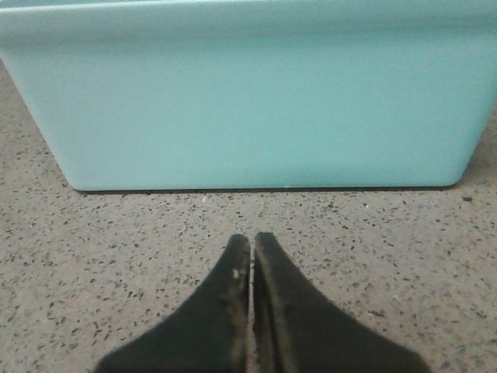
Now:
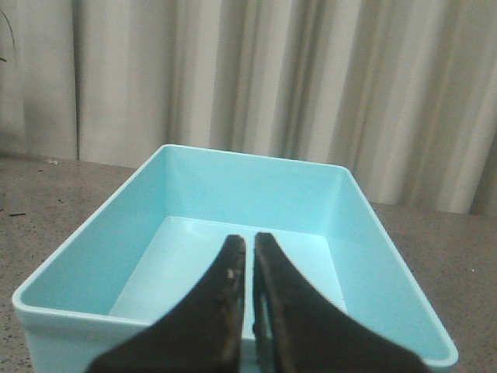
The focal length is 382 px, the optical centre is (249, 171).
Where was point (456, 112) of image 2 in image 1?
out of view
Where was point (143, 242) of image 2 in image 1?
hidden
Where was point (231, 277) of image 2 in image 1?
on the gripper
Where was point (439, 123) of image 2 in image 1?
out of view
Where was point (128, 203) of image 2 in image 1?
out of view
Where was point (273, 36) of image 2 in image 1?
out of view
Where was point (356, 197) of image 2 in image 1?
out of view
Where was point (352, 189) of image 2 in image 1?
out of view
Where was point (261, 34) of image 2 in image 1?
out of view
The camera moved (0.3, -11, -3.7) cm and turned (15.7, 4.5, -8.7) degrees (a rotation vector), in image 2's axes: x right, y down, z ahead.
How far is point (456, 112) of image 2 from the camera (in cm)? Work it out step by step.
In image 1: out of view, so can't triangulate
Depth: about 63.9 cm
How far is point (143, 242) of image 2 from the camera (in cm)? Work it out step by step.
In image 1: hidden, so can't triangulate
Depth: about 42.9 cm
